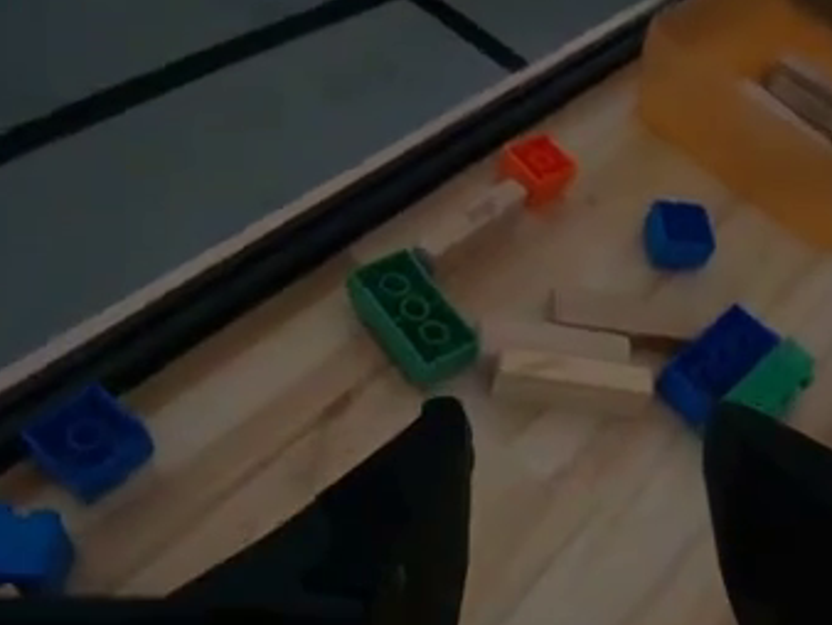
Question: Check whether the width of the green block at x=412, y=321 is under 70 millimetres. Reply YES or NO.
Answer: YES

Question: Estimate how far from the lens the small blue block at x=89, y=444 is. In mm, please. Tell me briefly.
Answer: Maybe 297 millimetres.

